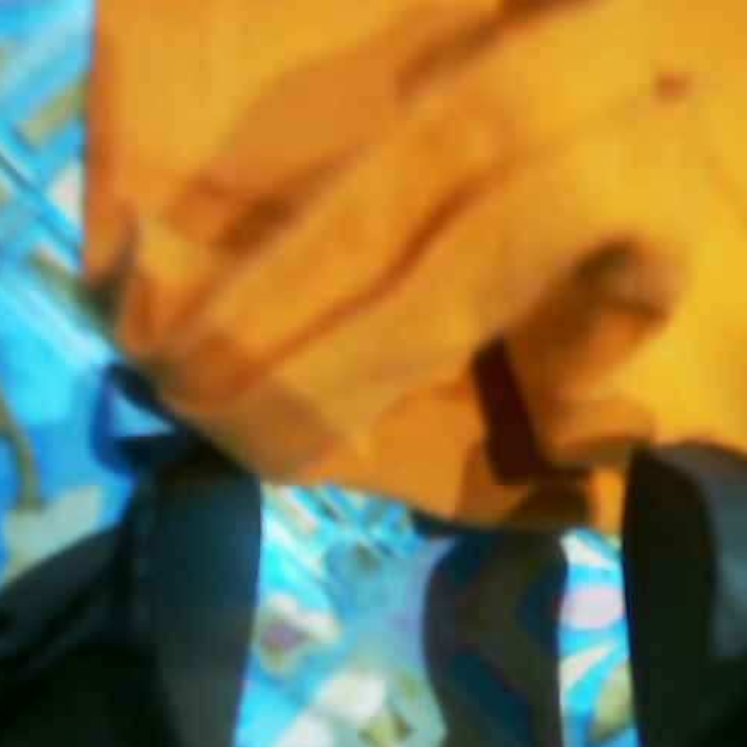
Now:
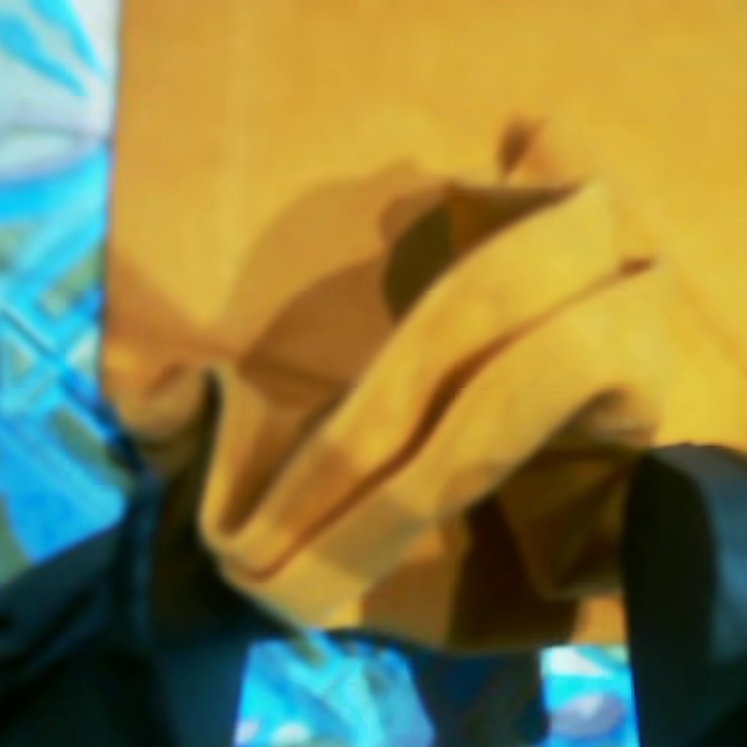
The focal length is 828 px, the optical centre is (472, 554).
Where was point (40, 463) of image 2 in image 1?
[17, 302]
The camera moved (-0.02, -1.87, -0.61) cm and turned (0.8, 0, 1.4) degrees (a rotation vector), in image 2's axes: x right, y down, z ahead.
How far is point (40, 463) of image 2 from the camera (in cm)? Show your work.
In image 1: (17, 302)
Lens distortion: small
Without the rotation = (17, 302) rotated by (-0.8, 0, -1.4) degrees = (13, 326)
Disparity in y = 326 - 463 = -137 px
Pixels from centre = 326 - 554 = -228 px
Depth = (focal length × move down - pixels from centre × move ahead) / disparity = (828 × (-1.87) - (-228) × (-0.61)) / (-137) = (-1548.36 - 139.08) / (-137) = -1687.44 / (-137) = 12.3 cm
